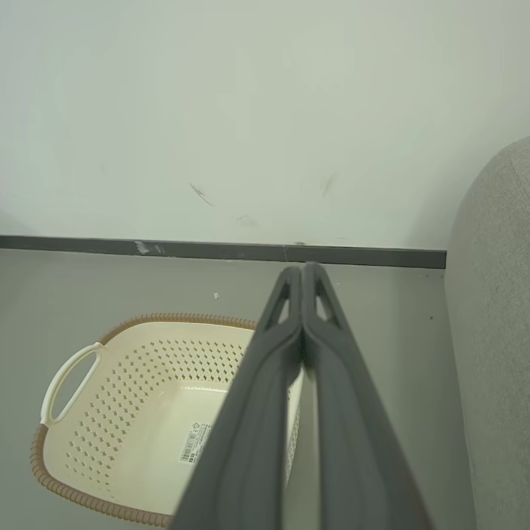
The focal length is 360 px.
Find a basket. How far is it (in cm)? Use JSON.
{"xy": [117, 447], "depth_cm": 49.6}
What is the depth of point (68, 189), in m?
0.781
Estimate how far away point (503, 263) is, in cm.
31.2
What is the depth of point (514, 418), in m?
0.251
